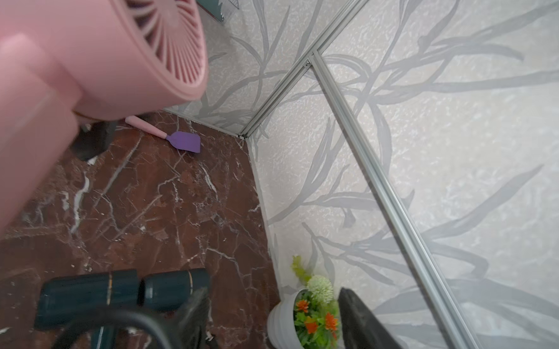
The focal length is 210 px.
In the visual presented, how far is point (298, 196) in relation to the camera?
677 mm

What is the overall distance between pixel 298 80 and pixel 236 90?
22.5 cm

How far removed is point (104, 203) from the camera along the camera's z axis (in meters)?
0.43

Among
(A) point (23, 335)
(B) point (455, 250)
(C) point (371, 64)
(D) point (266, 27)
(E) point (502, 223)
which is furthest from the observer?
(D) point (266, 27)

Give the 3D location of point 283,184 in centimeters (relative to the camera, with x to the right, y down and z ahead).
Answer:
(1.1, 3.2, 73.7)

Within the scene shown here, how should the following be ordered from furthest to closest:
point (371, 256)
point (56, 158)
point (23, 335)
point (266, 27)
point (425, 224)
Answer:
point (266, 27)
point (371, 256)
point (425, 224)
point (23, 335)
point (56, 158)

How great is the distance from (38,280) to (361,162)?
2.162 feet

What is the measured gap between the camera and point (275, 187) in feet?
2.49

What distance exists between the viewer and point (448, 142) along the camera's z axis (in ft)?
1.43

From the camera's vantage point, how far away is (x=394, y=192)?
460mm

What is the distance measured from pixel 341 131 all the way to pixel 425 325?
43.7cm

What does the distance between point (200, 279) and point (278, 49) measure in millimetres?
657

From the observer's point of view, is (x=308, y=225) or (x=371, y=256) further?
(x=308, y=225)

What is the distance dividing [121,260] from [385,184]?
554 millimetres

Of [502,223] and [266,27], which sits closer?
[502,223]

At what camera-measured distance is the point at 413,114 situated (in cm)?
48.9

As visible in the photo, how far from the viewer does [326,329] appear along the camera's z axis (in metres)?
0.42

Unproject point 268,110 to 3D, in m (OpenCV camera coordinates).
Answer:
(-0.045, -0.237, 0.847)

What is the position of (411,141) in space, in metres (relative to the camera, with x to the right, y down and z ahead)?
(0.289, -0.068, 0.482)

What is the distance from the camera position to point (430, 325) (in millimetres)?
403

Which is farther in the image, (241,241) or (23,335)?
(241,241)

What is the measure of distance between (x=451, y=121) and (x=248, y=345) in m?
0.62

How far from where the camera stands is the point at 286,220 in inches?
27.42
